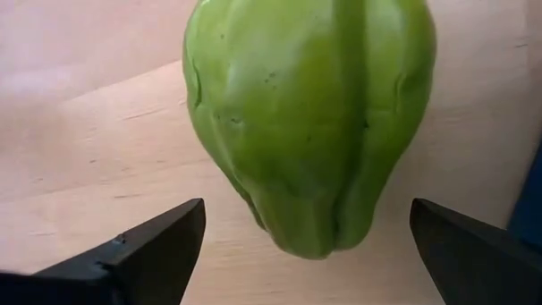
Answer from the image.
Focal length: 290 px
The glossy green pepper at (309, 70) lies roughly 60 millimeters from the fingertips.
